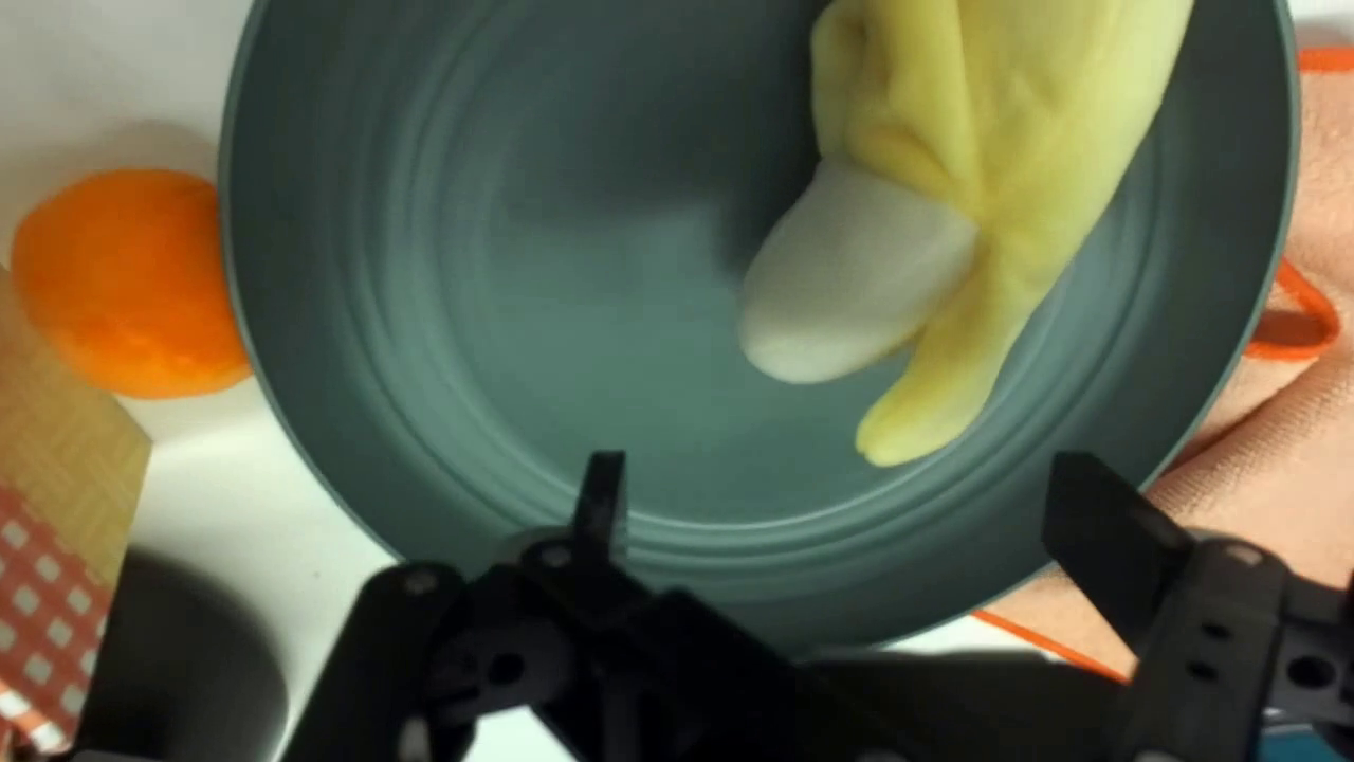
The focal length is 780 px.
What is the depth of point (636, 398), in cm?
23.5
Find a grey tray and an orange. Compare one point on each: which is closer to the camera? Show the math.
Grey tray: pixel (593, 349), depth ~ 22.6 cm
Orange: pixel (126, 280), depth ~ 16.8 cm
Depths: 16.8 < 22.6
Closer: orange
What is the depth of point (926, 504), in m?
0.251
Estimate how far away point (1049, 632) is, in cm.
30.3
